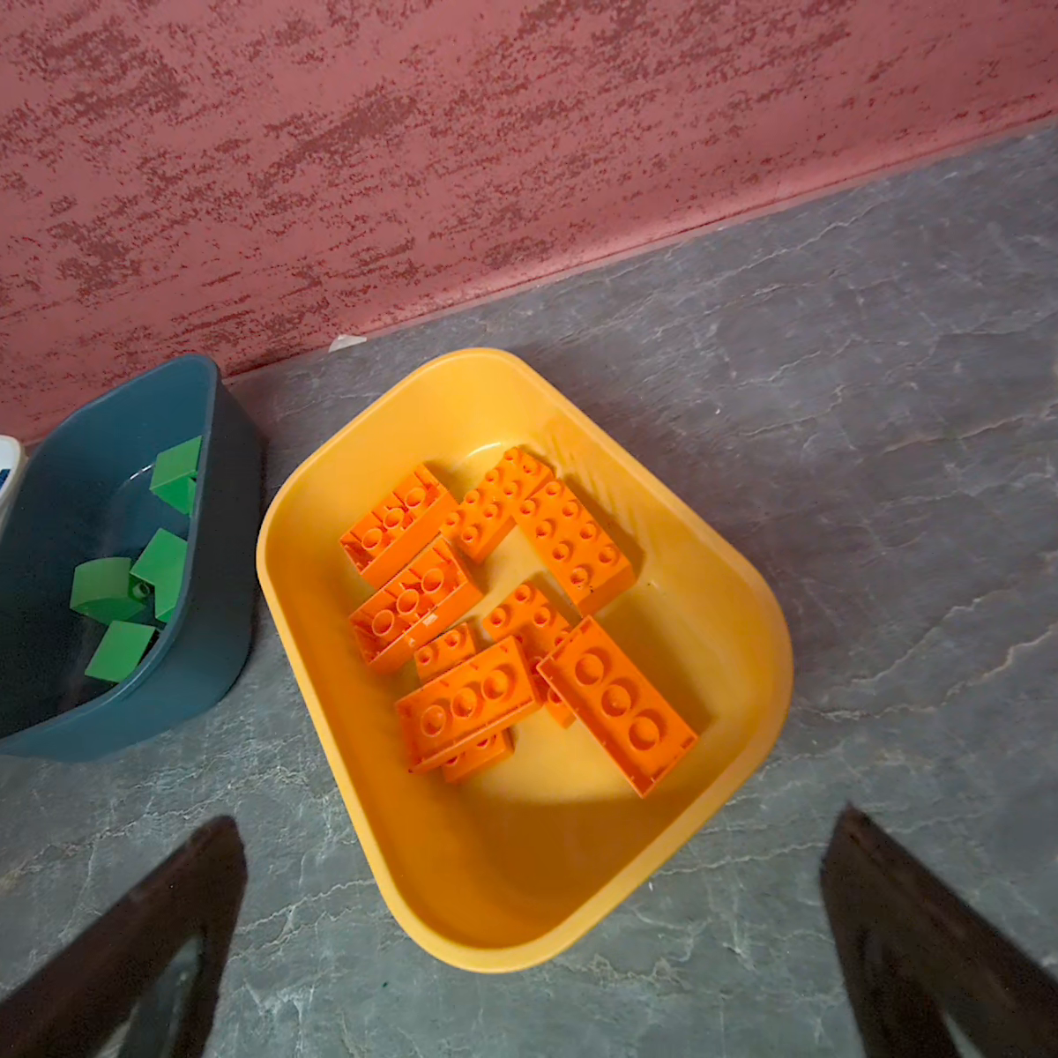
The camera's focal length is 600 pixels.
Q: What sign is the dark teal container at (21,703)'s horizontal offset from centre if leftward counts as positive, positive or negative?
A: positive
Q: Someone sharing the camera's viewpoint is told to glance toward the dark teal container at (21,703). With 12 o'clock straight ahead, should they glance nearer 3 o'clock or 9 o'clock?
A: 9 o'clock
Q: When carrying the orange lego at (627,714) past obstacles, does the arm need less clearance than with the yellow container at (510,857)?
A: yes
Q: Suppose a life-size photo of the yellow container at (510,857) is scaled to the real-world size of the orange lego at (627,714). Does it get reduced?
A: yes
